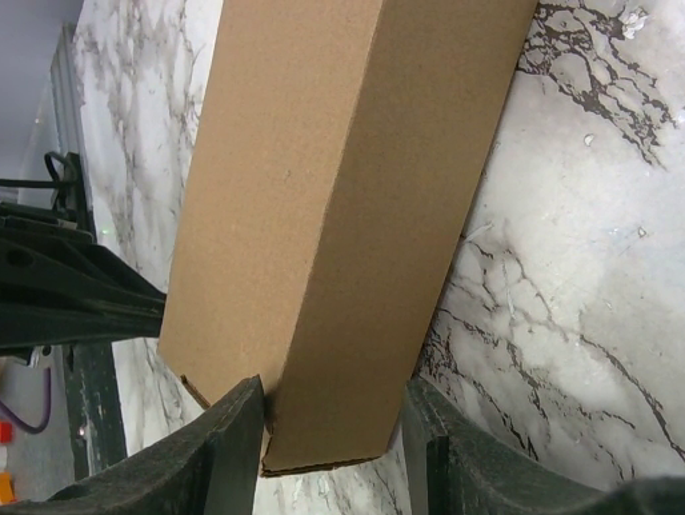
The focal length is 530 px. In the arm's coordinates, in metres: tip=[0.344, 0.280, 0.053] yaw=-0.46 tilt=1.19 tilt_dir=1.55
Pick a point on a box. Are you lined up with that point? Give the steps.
Box: at (351, 114)
Spot straight below the gripper: (378, 386)
Offset right in the picture ≈ 0.025 m, after correcting for the viewing angle (in raw pixels, the point is left of the landing spot)
Offset up in the picture ≈ 0.067 m
Picture right, in the arm's axes = (cos(yaw), sin(yaw)) = (cos(-0.46), sin(-0.46)) = (0.896, -0.444)
Picture up, in the arm's axes = (-sin(yaw), cos(yaw)) = (0.444, 0.896)
Move = offset right × picture right + offset up × picture up = 0.025 × (0.896, -0.444) + 0.067 × (0.444, 0.896) = (0.052, 0.049) m
Goal = tip + move = (0.344, 0.280) + (0.052, 0.049) = (0.396, 0.329) m
Distance to move = √(0.052² + 0.049²) = 0.071 m
Lined up (within 0.02 m)? 0.071 ≥ 0.02, so no
